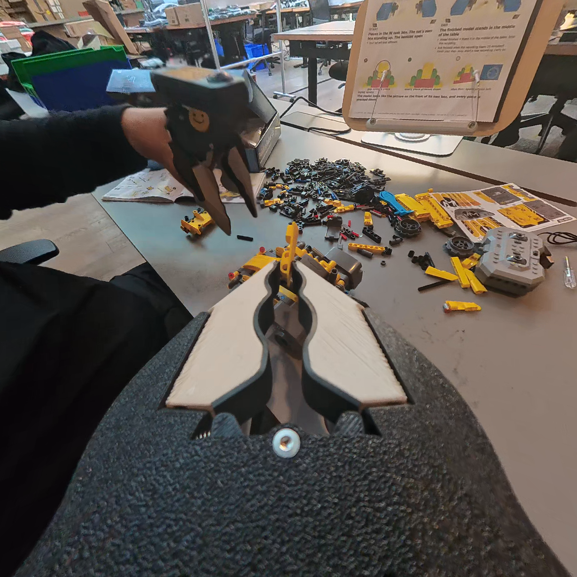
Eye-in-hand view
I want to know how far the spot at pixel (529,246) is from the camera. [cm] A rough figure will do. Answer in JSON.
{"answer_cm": 31}
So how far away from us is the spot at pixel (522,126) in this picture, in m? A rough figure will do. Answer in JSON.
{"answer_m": 1.78}
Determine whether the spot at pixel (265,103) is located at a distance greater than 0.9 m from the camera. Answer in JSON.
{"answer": false}
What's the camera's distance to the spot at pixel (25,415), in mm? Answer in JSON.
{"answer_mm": 230}
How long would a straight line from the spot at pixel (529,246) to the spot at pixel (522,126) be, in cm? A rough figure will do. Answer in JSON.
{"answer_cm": 233}
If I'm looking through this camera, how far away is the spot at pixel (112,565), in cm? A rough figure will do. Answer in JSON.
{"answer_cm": 4}
